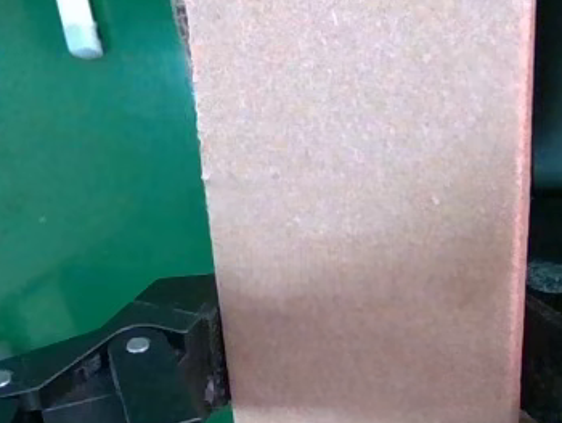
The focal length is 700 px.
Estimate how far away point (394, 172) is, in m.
0.12
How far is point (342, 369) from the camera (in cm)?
13.9
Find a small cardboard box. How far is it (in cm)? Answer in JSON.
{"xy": [362, 160], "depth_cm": 12.4}
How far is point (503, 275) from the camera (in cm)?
12.5
